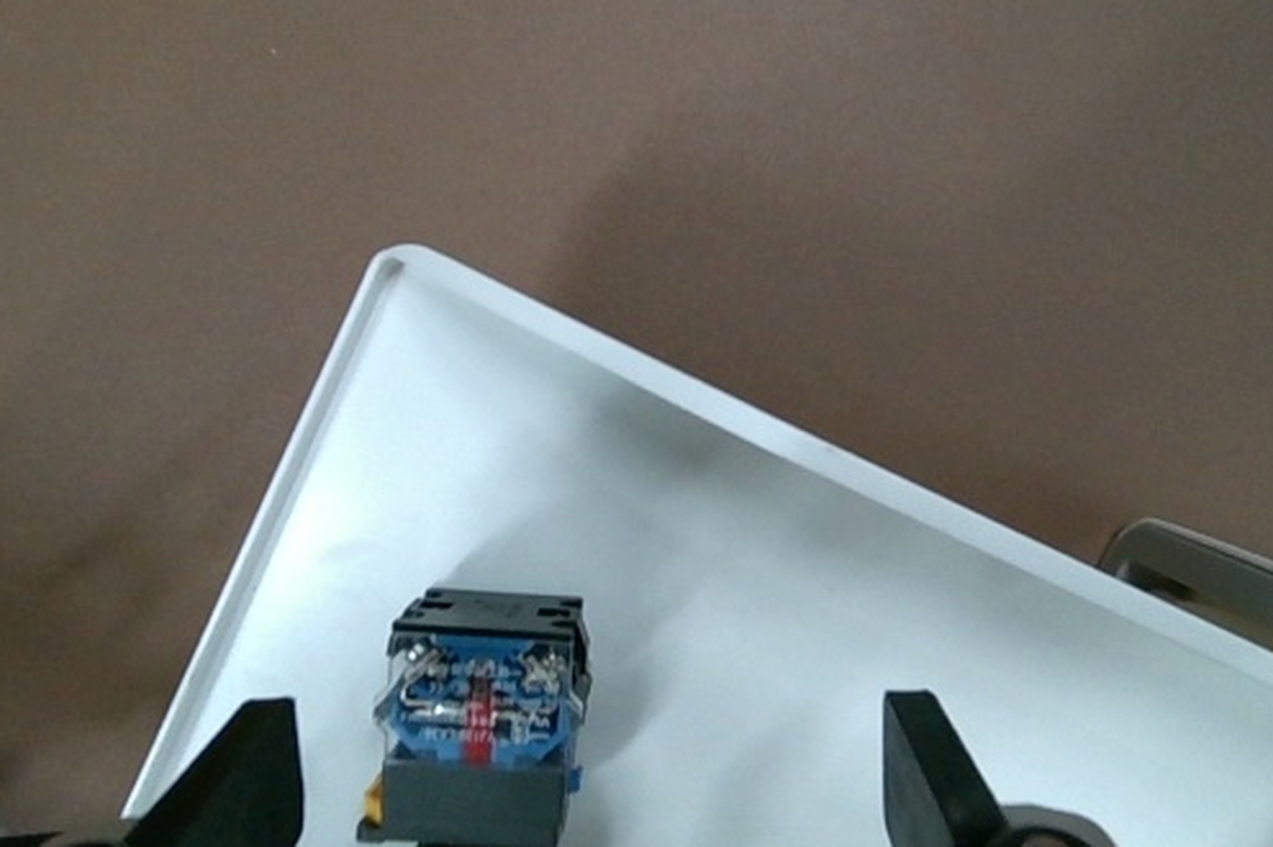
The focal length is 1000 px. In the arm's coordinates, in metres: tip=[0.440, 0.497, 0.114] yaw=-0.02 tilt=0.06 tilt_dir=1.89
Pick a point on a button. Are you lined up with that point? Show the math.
Button: at (486, 719)
Where the gripper would land: (611, 615)
Error right in the picture ≈ -0.020 m
Error up in the picture ≈ -0.006 m
Picture right, in the arm's axes = (cos(yaw), sin(yaw)) = (cos(-0.02), sin(-0.02)) = (1.000, -0.020)
Picture up, in the arm's axes = (-sin(yaw), cos(yaw)) = (0.020, 1.000)
Move = error right · picture right + error up · picture up = -0.020 · (1.000, -0.020) + (-0.006) · (0.020, 1.000) = (-0.020, -0.006) m
Goal = tip + move = (0.440, 0.497) + (-0.020, -0.006) = (0.420, 0.491) m
Length of the move = √((-0.020)² + (-0.006)²) = 0.021 m
Lined up (within 0.02 m)? 0.021 ≥ 0.02, so no
